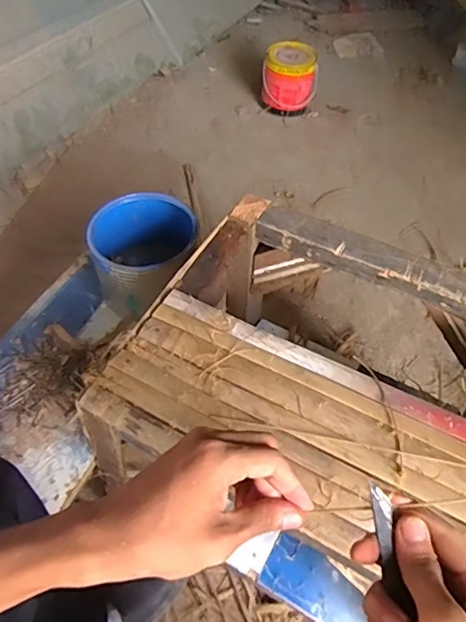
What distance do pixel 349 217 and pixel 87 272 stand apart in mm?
710

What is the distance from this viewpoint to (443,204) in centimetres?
130.5

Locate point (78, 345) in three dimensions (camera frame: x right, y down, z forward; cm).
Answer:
(-21.4, 4.7, 70.5)

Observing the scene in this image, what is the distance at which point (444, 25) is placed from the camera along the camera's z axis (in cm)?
188.6

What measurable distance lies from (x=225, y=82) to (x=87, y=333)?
1.197 metres

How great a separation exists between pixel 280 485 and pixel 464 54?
185.3cm

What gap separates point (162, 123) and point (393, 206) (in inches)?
27.07

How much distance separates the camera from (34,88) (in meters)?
1.304

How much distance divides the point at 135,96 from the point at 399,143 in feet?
2.624

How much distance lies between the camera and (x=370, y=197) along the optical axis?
131.0 cm

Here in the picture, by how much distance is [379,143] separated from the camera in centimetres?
146.7

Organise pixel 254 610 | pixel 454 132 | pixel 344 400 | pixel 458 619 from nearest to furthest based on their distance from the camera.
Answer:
pixel 458 619, pixel 344 400, pixel 254 610, pixel 454 132

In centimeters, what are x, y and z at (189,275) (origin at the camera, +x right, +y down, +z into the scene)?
(-5.2, -4.3, 60.5)

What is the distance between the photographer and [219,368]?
0.510 metres

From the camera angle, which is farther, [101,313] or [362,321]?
[362,321]

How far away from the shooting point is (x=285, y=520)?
315 mm

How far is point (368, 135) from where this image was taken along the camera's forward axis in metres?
1.487

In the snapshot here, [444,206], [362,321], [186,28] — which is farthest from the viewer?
[186,28]

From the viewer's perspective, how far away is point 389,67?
1.699 meters

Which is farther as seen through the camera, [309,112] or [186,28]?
[186,28]

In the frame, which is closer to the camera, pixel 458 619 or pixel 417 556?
pixel 458 619

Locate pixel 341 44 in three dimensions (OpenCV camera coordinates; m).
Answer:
(0.387, -0.956, 1.784)
